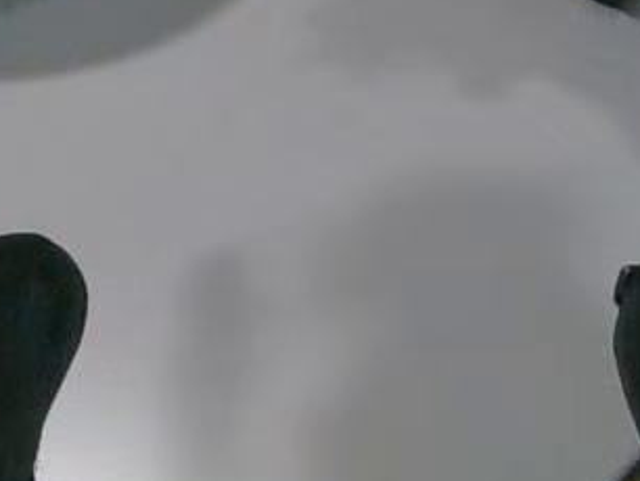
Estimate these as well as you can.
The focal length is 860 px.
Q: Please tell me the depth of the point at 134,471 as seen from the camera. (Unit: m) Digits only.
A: 0.172
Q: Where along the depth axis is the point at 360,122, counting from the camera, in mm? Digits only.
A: 233
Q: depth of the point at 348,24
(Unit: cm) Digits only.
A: 26.3
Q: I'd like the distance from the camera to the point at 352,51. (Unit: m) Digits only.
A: 0.254
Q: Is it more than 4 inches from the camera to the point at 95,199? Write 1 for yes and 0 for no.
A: 1
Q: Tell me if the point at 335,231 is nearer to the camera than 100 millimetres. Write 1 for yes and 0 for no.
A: 0
